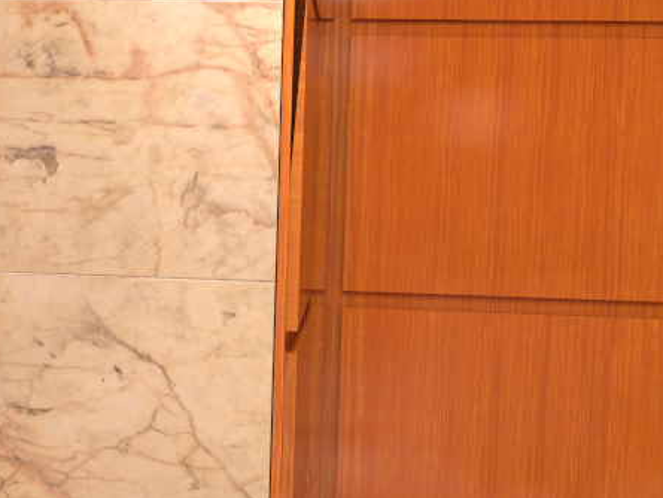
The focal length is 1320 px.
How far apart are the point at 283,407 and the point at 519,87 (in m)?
1.45

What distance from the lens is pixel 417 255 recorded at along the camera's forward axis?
3.94 meters

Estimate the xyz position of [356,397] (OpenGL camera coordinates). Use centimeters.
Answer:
(7, -44, -396)

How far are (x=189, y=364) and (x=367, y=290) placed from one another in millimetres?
1186

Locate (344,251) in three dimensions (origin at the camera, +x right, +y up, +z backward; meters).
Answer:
(0.04, -0.01, -3.94)

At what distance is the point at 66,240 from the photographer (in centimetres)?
283

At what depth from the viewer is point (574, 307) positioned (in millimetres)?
3962

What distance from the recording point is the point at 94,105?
2812mm

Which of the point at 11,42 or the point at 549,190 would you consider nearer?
the point at 11,42

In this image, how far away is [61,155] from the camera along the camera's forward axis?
2820 mm

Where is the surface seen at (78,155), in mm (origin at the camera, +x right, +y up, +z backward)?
(-547, 202, -2819)

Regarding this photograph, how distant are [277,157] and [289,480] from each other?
707mm

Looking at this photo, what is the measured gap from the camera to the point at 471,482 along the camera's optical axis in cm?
398

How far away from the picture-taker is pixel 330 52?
154 inches

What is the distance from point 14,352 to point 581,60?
192 centimetres

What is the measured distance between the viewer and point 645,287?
3933 millimetres

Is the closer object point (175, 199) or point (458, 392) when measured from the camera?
point (175, 199)

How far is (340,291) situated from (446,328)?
1.07 feet

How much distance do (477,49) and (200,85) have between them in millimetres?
1319

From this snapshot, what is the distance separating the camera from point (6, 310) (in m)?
2.84
